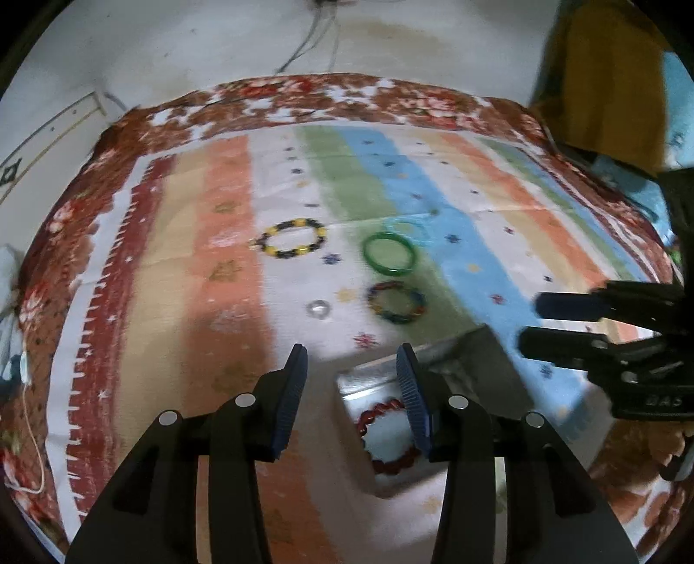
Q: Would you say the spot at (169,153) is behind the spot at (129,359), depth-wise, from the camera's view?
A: Yes.
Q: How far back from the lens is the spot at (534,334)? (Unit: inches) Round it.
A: 5 inches.
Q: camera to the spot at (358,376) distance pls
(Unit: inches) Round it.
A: 7 inches.
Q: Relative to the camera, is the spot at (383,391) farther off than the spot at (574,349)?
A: Yes.
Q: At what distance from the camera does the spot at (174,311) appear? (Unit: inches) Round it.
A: 10 inches.
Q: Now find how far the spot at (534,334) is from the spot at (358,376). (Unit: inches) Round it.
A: 5 inches.
